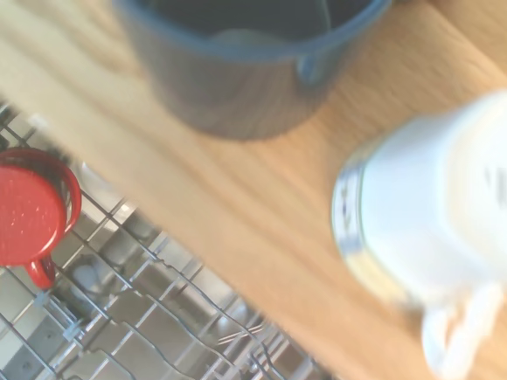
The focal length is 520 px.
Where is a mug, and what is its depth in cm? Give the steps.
Position in the image: (39, 188)
Opposite edges: (40, 150), (40, 287)
Span in the image = 287 - 150 = 137 px
Actual span ≈ 11.4 cm
Distance = focal length · actual span / span in the image = 520 · 11.4 / 137 = 43.3 cm
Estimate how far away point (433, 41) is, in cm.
23.4
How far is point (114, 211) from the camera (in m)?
0.483
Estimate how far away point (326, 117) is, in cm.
22.3
